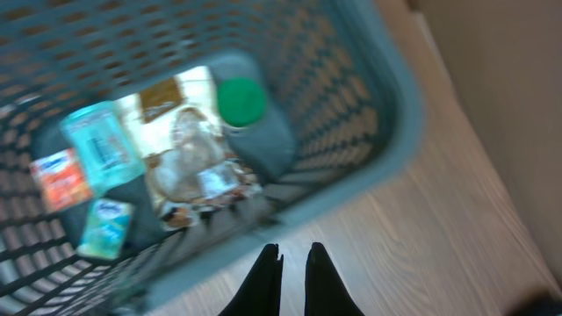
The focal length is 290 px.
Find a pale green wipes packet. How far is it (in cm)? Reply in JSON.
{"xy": [111, 162], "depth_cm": 39.7}
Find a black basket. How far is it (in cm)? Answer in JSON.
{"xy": [89, 51], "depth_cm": 32.5}
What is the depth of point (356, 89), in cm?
27.6
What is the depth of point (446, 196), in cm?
54.3
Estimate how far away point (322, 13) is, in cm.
27.2
